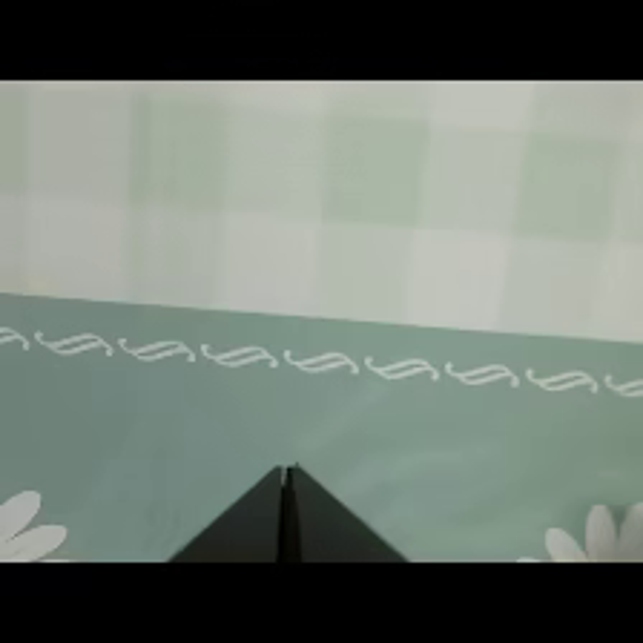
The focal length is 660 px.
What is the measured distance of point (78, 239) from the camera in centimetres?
27.5

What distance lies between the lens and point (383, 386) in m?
0.294

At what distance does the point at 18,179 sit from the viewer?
269mm

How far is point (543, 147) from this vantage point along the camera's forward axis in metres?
0.273

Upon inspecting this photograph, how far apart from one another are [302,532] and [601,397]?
7.91 inches

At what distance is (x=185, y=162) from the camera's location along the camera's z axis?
26.8 centimetres

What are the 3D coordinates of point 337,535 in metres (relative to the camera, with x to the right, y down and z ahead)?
(0.013, 0.039, 0.144)

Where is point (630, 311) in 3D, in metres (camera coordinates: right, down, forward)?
(0.153, -0.020, 0.288)

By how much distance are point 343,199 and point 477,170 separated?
57 millimetres

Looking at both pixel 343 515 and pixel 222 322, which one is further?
pixel 222 322

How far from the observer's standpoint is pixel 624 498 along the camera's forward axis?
1.010 feet

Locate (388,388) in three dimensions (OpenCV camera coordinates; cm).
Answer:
(4.9, 1.4, 29.4)

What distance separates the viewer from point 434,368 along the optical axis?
0.959ft

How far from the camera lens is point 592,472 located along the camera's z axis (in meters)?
0.305

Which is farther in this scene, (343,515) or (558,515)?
(558,515)

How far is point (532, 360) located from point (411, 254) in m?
0.073

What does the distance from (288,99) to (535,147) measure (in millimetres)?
104

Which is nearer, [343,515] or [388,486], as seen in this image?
[343,515]

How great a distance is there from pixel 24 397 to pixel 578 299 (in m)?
0.246

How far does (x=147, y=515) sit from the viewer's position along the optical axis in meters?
0.305

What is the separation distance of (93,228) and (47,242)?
0.066 ft
